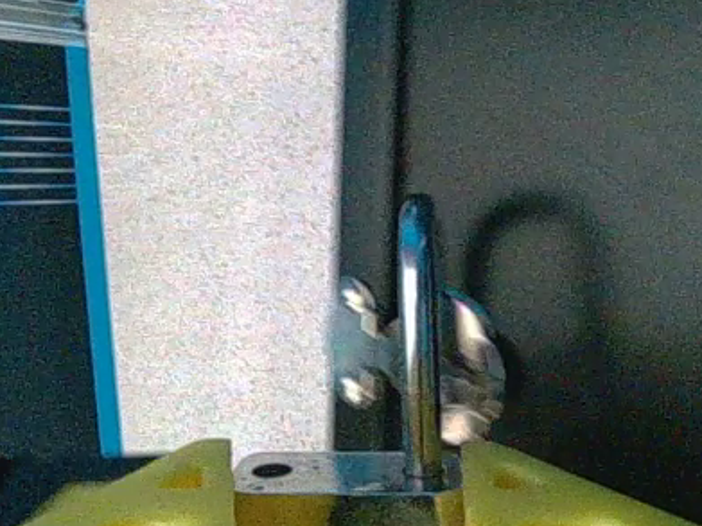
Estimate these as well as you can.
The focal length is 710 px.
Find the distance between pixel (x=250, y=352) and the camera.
51.0 centimeters
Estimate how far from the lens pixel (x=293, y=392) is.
47.1 centimeters
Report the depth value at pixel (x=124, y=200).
68.2 centimeters
